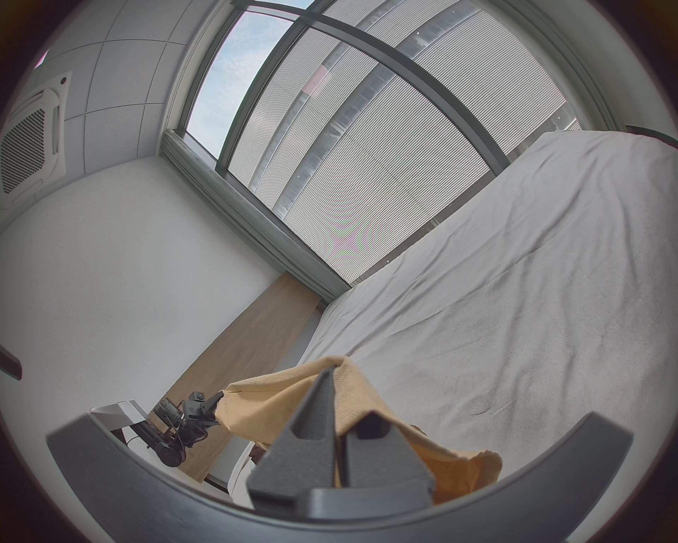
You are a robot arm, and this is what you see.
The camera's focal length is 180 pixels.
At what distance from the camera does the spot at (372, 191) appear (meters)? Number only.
1.16
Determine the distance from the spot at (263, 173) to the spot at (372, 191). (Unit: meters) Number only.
0.91
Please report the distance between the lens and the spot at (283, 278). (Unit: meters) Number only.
1.50
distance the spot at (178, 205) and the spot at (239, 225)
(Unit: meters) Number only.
0.64
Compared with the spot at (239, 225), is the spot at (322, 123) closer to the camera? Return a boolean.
True
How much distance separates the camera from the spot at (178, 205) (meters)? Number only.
1.25
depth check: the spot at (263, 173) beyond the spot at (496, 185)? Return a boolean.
True
